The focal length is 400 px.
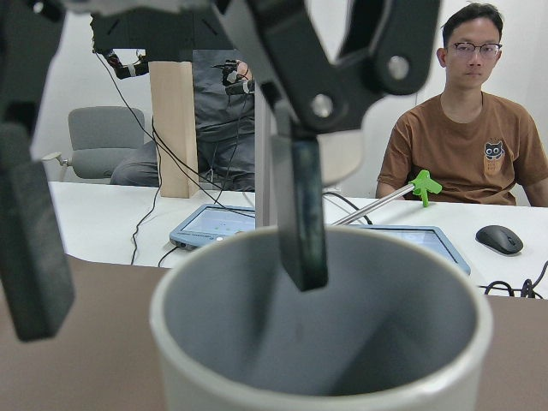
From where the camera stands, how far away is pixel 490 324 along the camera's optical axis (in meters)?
0.098

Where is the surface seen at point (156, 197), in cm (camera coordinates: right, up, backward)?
(-36.4, 2.1, -121.4)

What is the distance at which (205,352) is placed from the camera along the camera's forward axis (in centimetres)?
12.2

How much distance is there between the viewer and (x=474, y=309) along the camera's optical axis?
105 mm

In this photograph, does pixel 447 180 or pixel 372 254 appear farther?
pixel 447 180

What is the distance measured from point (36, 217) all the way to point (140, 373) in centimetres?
33.0

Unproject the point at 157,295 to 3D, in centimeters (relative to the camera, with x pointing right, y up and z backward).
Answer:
(-3.1, -2.4, -10.4)

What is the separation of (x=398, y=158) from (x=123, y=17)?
0.999m

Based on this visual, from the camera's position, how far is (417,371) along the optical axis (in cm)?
12.8

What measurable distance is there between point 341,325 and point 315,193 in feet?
0.185

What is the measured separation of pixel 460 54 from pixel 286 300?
138.3cm

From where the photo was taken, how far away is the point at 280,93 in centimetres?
10.4

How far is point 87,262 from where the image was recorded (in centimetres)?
60.6

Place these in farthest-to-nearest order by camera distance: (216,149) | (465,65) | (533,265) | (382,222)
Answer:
(216,149)
(465,65)
(382,222)
(533,265)

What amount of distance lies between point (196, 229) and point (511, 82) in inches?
82.27

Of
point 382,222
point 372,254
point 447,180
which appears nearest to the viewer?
point 372,254

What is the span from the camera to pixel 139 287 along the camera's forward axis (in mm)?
544

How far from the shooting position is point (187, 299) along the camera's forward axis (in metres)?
0.114

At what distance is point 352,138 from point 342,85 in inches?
0.67

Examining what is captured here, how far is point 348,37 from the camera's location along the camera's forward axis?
0.120 metres

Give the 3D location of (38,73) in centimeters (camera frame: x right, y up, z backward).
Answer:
(-7.4, 4.1, -12.4)

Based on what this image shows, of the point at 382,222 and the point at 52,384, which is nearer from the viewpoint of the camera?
the point at 52,384

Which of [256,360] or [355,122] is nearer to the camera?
[355,122]
